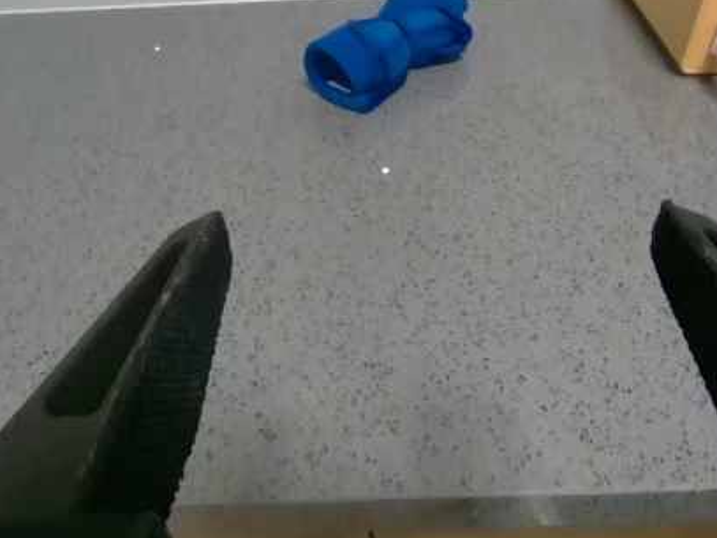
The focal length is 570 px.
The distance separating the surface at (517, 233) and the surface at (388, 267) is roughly 83 millimeters.
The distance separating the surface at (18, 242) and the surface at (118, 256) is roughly 67 millimeters.
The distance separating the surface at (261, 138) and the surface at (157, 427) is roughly 358 millimeters.
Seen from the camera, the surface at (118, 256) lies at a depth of 343 millimeters.
